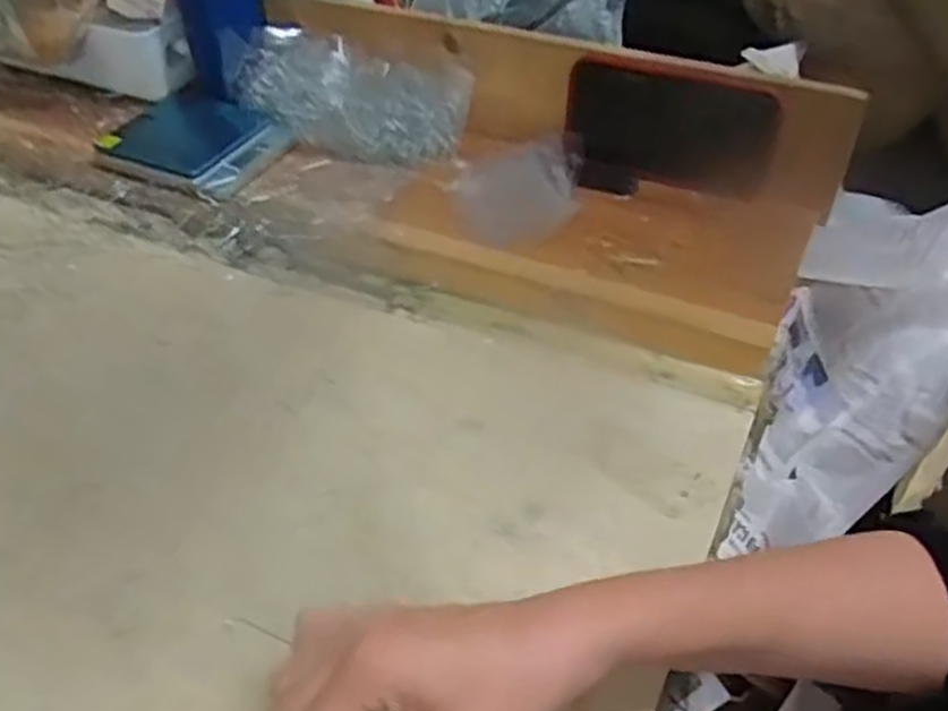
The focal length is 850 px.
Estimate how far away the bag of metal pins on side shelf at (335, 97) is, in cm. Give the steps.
Edges: (225, 64), (465, 126)
Physical span ~ 19.8 cm
Apparent span = sqrt((465 - 225)**2 + (126 - 64)**2) = 248 px
Depth = focal length * physical span / apparent span = 850 * 19.8 / 248 = 67.9 cm
